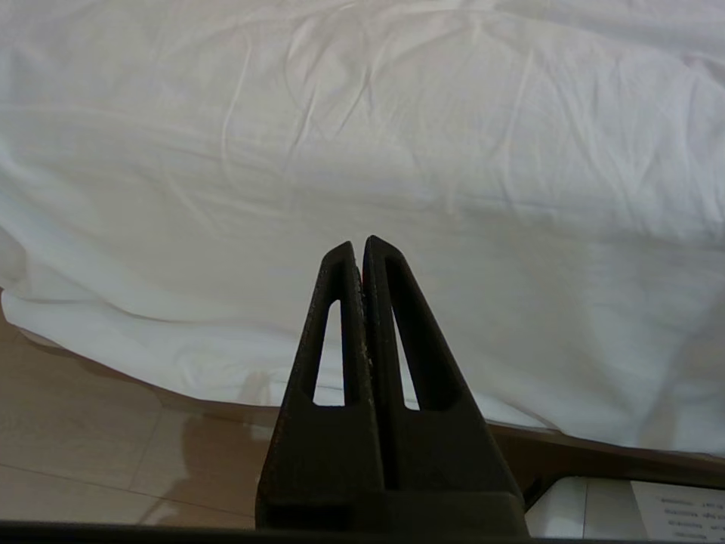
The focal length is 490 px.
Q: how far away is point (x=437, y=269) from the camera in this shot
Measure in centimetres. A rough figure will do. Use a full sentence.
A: Looking through the camera, point (x=437, y=269) is about 37 cm away.
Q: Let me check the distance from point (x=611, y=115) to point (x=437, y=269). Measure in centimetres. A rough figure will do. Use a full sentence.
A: distance from point (x=611, y=115) to point (x=437, y=269) is roughly 15 cm
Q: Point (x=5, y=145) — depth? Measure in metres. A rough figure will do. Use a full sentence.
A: The z-distance from the camera to point (x=5, y=145) is 0.36 m.
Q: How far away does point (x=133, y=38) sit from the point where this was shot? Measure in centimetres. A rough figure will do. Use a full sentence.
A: The depth of point (x=133, y=38) is 36 cm.
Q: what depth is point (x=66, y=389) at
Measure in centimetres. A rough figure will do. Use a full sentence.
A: Measured from the camera, point (x=66, y=389) is 76 cm away.
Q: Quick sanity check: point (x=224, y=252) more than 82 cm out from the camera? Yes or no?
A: no
